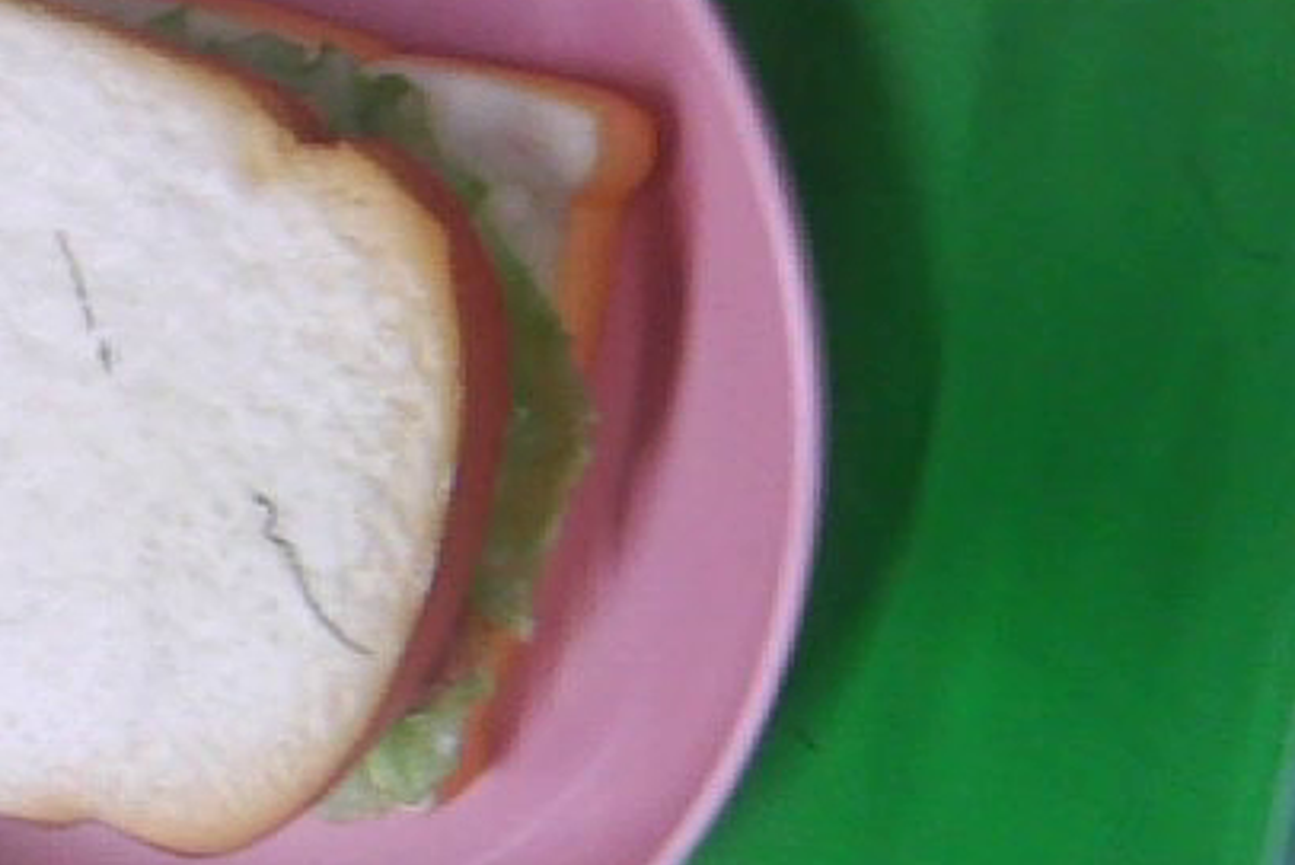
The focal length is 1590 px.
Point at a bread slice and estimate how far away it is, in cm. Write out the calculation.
Position in the image: (119, 352)
Edges: (114, 33), (114, 825)
Size in pixels = 825 - 33 = 792 px
True size ≈ 10.0 cm
Depth = focal length * true size / size in pixels = 1590 * 10.0 / 792 = 20.1 cm
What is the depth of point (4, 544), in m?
0.206
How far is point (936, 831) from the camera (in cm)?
24.4
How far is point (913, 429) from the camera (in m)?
0.230
